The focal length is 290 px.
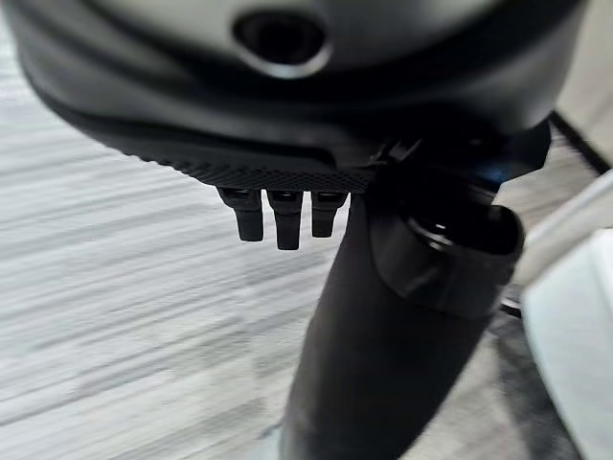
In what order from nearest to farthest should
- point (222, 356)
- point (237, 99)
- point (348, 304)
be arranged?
point (237, 99) → point (348, 304) → point (222, 356)

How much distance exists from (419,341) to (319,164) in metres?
0.045

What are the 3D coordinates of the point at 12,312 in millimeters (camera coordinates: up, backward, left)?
(-136, -542, 582)

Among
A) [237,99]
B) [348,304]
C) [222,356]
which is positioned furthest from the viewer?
[222,356]

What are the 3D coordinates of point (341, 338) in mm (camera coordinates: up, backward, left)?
(-25, -75, -5)

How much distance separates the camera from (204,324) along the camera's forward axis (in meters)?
0.554

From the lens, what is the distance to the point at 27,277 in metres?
0.576

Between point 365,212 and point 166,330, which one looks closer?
point 365,212

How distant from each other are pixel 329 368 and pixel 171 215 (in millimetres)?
685

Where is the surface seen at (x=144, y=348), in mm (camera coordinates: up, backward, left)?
(-195, -529, 320)

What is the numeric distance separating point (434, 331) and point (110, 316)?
65.8 cm

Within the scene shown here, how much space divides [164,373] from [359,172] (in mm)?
584

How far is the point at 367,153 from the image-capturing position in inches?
2.42

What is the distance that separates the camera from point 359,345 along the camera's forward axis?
2.84 inches

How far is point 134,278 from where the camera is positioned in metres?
0.589

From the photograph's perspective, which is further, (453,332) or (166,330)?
(166,330)

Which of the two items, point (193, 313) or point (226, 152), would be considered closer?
point (226, 152)

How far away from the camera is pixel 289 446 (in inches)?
3.92

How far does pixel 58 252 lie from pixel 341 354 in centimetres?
76.6

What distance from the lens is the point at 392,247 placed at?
0.199 ft

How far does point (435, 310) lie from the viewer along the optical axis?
0.061m

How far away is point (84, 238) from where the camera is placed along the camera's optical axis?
62.6 cm

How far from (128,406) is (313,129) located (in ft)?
2.017
